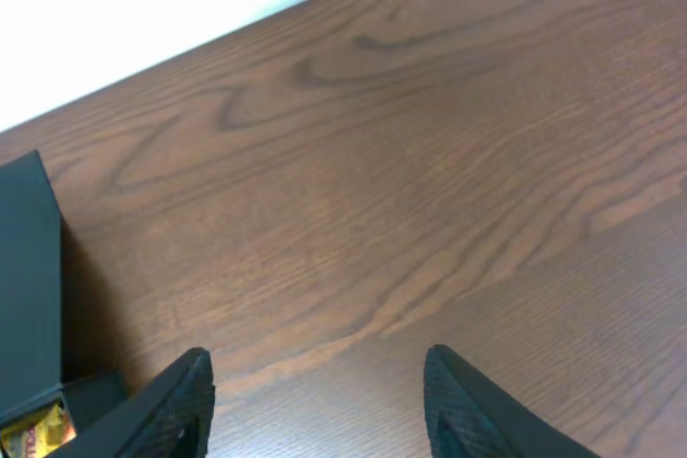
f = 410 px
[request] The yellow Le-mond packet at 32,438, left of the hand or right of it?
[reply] left
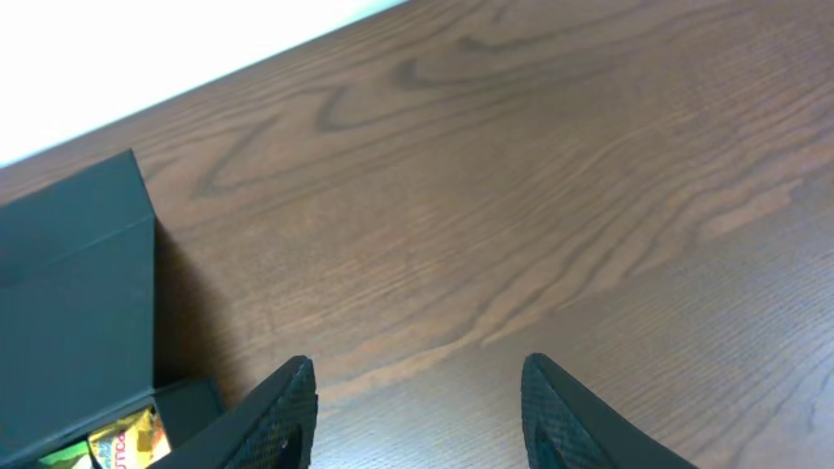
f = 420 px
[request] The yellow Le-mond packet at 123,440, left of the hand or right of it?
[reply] left
